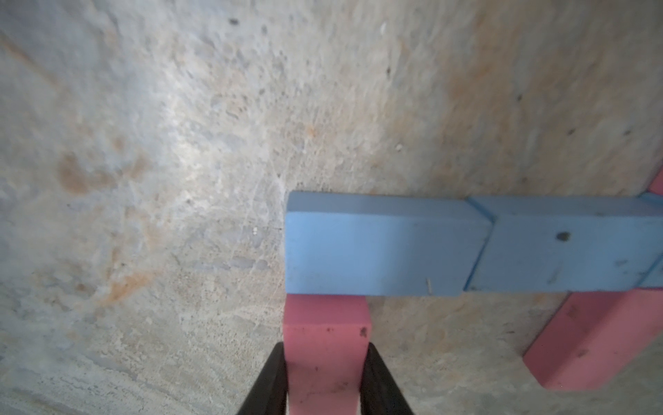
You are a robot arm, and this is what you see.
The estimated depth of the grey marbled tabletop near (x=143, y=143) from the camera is 69 millimetres.
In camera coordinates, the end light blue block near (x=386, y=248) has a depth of 70 millimetres.
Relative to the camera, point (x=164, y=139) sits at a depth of 69 millimetres.
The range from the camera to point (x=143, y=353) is 112 millimetres.
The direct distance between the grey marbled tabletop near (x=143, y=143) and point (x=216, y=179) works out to 22 millimetres.
